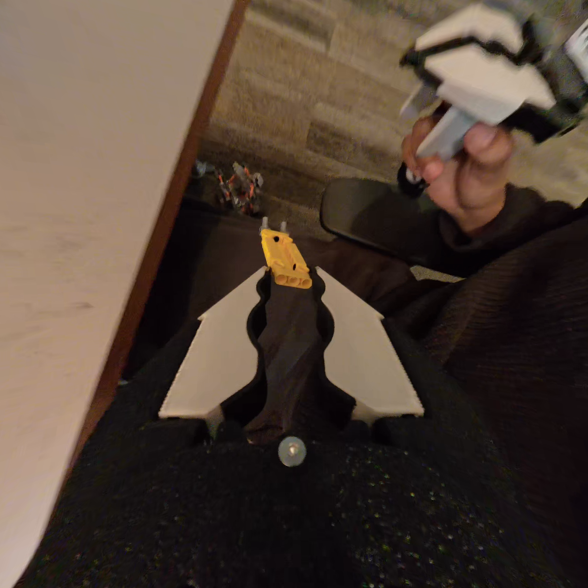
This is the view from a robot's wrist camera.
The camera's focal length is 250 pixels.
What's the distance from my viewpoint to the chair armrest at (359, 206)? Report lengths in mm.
292mm
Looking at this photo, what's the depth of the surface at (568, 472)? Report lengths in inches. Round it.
5in
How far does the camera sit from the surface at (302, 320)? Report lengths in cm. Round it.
27cm
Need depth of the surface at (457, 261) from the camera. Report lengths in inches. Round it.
12in
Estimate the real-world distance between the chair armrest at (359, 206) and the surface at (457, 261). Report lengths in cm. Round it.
14cm
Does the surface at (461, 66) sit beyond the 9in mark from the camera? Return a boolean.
false
